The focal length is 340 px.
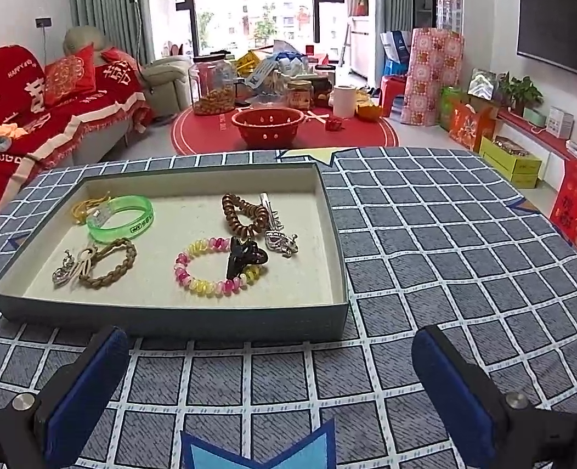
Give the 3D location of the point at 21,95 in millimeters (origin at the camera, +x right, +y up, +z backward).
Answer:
(-1587, 844, -1424)

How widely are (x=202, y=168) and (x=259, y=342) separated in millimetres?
225

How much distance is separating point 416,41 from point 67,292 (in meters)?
2.72

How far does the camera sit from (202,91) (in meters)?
1.27

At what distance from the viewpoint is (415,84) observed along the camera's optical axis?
224.9cm

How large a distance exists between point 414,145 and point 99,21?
10.200 feet

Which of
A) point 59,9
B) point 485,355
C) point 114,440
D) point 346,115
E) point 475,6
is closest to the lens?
point 114,440

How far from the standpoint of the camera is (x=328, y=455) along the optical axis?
15.4cm

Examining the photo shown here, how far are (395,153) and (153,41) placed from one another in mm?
3326

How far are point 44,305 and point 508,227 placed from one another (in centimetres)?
45.1

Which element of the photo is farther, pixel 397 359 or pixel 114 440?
pixel 397 359

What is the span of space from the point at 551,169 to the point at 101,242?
6.668 feet

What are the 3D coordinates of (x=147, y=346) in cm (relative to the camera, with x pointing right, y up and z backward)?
(-9.8, -7.9, -21.4)

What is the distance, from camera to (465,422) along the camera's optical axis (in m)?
0.07

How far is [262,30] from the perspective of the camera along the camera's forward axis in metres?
3.98

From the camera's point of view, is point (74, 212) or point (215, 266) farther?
point (74, 212)

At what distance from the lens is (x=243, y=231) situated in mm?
304

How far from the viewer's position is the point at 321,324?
0.21 meters

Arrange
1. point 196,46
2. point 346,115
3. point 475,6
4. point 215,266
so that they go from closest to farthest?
point 215,266 < point 346,115 < point 475,6 < point 196,46

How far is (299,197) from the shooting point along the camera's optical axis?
0.38 metres

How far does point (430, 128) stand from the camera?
2.37 m

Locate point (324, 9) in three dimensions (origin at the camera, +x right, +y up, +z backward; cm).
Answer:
(54.6, 313.4, -393.4)

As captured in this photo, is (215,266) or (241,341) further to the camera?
(215,266)
